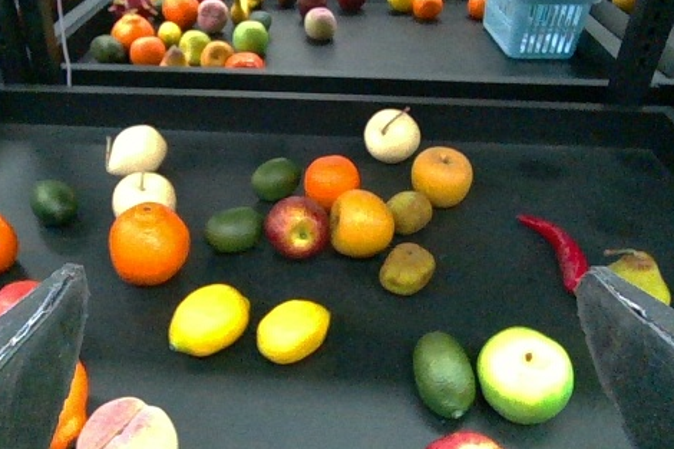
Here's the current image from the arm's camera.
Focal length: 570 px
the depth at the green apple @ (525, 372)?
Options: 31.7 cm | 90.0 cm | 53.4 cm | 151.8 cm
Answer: 53.4 cm
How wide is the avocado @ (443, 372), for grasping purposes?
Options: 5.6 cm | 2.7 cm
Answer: 5.6 cm
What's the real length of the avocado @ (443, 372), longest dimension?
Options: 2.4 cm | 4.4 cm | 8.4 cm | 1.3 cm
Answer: 8.4 cm
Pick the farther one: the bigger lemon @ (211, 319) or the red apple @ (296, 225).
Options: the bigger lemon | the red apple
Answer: the red apple
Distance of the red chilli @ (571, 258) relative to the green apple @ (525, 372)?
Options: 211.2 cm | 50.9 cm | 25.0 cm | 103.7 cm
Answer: 25.0 cm
